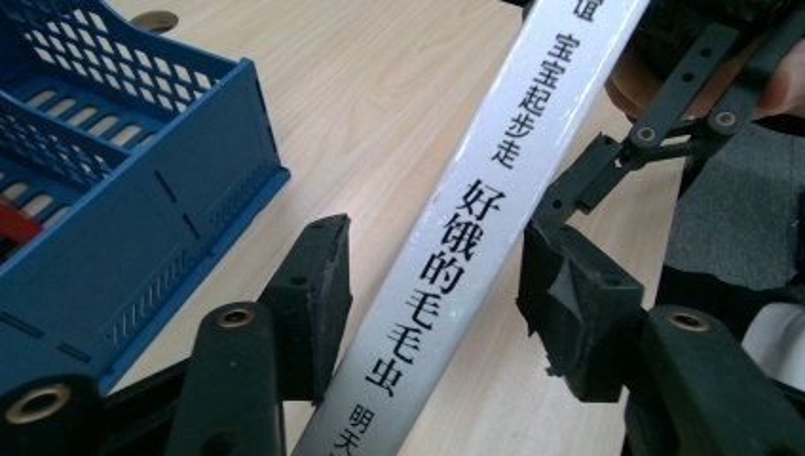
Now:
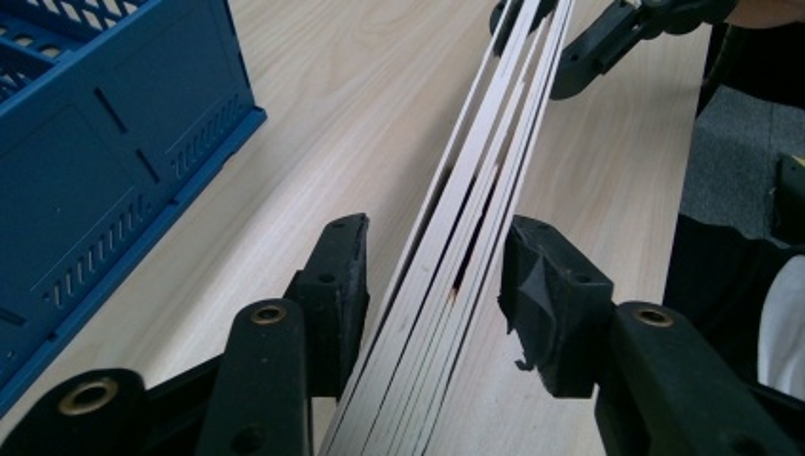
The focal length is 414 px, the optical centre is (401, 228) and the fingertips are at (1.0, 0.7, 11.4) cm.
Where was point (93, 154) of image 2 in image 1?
[150, 222]
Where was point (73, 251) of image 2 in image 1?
[130, 300]
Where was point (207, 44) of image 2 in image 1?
[243, 123]
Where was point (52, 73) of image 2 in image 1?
[125, 164]
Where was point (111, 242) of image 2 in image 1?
[158, 290]
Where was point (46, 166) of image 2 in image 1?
[116, 234]
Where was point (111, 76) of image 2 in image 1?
[168, 160]
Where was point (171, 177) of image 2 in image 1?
[209, 233]
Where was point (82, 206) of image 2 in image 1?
[139, 263]
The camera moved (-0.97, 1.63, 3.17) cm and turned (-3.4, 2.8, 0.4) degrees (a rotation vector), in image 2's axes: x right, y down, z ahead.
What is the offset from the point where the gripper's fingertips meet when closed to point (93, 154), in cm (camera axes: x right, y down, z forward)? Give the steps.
In image 1: (150, 222)
Lens distortion: small
Without the rotation = (150, 222) rotated by (3.4, -2.8, -0.4) degrees = (121, 199)
Shift in y = 199 - 154 = 45 px
Pixels from centre = 199 - 228 = -29 px
Depth = (focal length * move down - pixels from centre * move ahead) / shift = (414 * 1.63 - (-29) * 3.17) / 45 = (674.82 - (-91.93)) / 45 = 766.75 / 45 = 17.0 cm
Right of the camera ≈ -12.8 cm
Down from the camera ≈ -3.0 cm
Offset = (right, down, depth) - fingertips = (-12.8, -3.0, 17.0) - (1.0, 0.7, 11.4) = (-13.8, -3.7, 5.6) cm
Would the fingertips close on that exact spot? no
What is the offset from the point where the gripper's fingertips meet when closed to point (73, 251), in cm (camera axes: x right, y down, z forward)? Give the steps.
In image 1: (130, 300)
Lens distortion: small
Without the rotation = (130, 300) rotated by (3.4, -2.8, -0.4) degrees = (103, 279)
Shift in x = 103 - 73 = 30 px
Pixels from centre = 103 - 401 = -298 px
Depth = (focal length * move right - pixels from centre * move ahead) / shift = (414 * (-0.97) - (-298) * 3.17) / 30 = (-401.58 - (-944.66)) / 30 = 543.08 / 30 = 18.1 cm
Right of the camera ≈ -14.5 cm
Down from the camera ≈ 1.1 cm
Offset = (right, down, depth) - fingertips = (-14.5, 1.1, 18.1) - (1.0, 0.7, 11.4) = (-15.5, 0.4, 6.7) cm
Would the fingertips close on that exact spot? no
